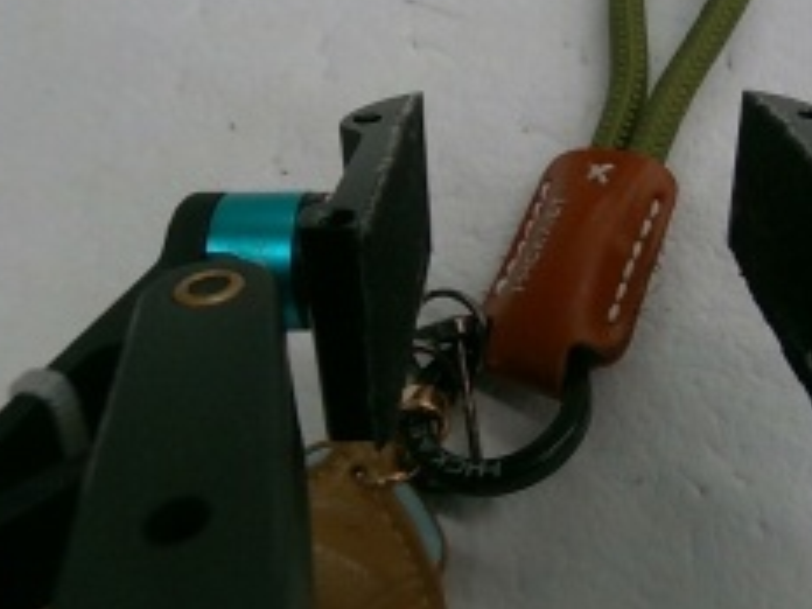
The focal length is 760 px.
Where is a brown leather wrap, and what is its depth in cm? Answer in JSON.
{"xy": [565, 299], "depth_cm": 11.2}
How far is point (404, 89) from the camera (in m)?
0.146
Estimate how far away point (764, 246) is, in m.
0.097
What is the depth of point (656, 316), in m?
0.123
